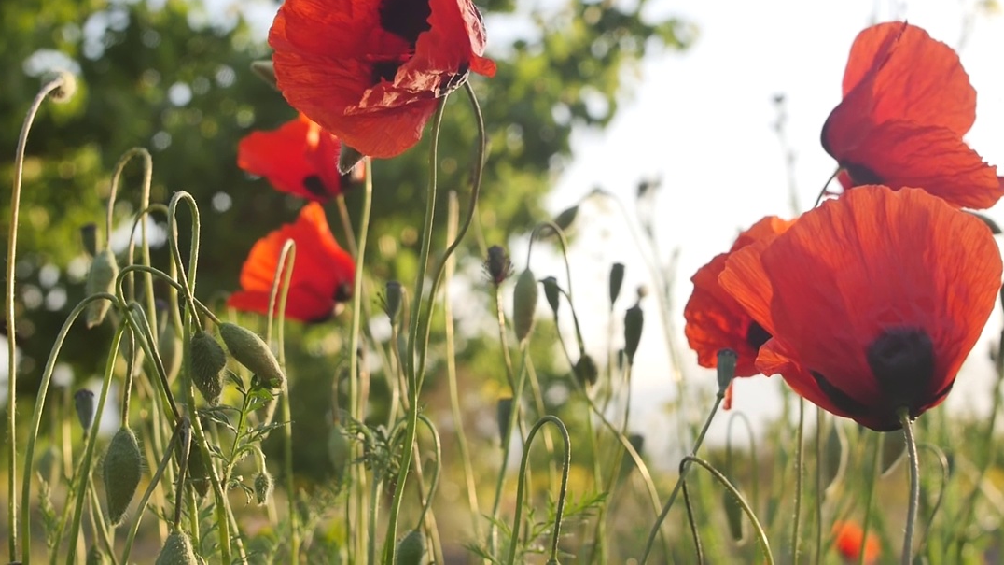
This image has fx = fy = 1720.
(1) The length of the green seed pod at (121, 473) is what?
Solution: about 2.6 centimeters
(2) Any idea how wide the green seed pod at (121, 473) is?
Solution: about 1.0 centimeters
(3) Give me the width of the poppy flower facing camera at (870, 302), please.
Solution: about 6.3 centimeters
(4) What is the Euclidean distance between the poppy flower facing camera at (870, 302) and the curved stem at (11, 300)?
Solution: about 23.2 centimeters
